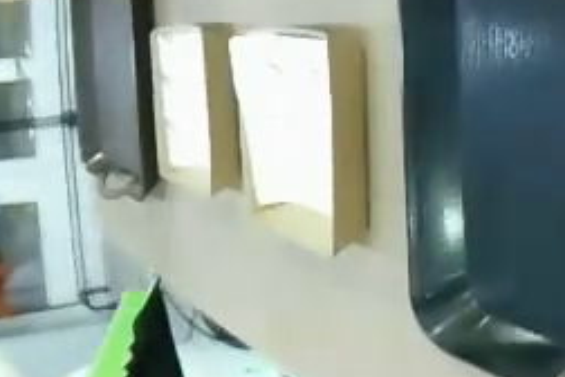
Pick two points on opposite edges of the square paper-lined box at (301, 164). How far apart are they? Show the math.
Real size ≈ 14.8 cm
Edges: (297, 30), (304, 246)
Size in pixels = √((304 − 297)² + (246 − 30)²) = 216 px
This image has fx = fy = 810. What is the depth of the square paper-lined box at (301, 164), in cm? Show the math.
Depth = focal length × real size / size in pixels = 810 × 14.8 / 216 = 55.5 cm
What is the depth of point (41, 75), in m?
3.94
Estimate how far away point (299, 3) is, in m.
0.57
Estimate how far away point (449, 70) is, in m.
0.43
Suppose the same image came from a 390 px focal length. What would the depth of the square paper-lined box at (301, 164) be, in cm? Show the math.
Depth = focal length × real size / size in pixels = 390 × 14.8 / 216 = 26.7 cm
